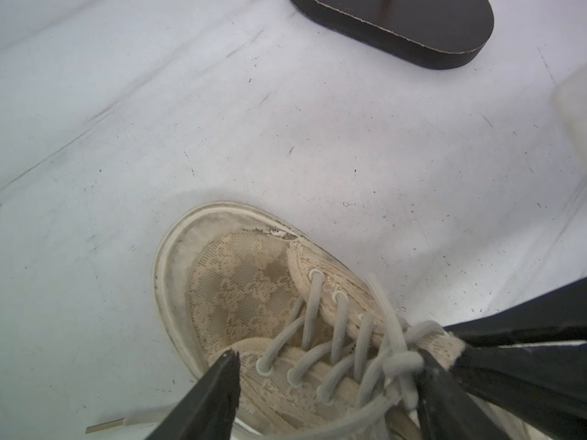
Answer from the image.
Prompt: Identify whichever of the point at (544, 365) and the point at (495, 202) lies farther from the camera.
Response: the point at (495, 202)

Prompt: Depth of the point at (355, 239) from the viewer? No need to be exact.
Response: 179 millimetres

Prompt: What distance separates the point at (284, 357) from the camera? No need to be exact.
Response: 117 millimetres

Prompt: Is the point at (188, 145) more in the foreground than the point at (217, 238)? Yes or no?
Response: no

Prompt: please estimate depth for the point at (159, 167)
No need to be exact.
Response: 188 millimetres

